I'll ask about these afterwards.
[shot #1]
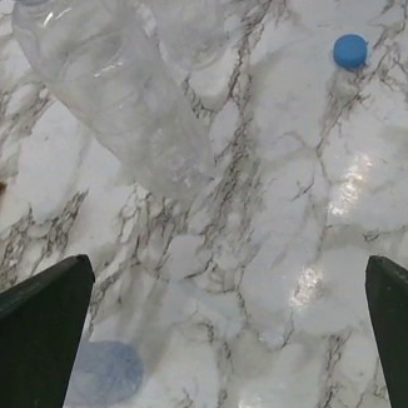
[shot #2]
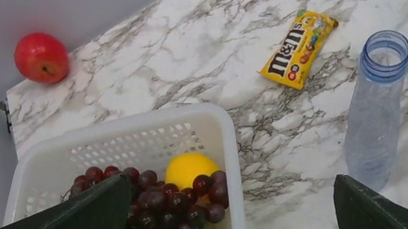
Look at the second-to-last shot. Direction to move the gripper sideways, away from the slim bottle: right.
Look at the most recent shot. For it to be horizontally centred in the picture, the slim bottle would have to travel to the left.
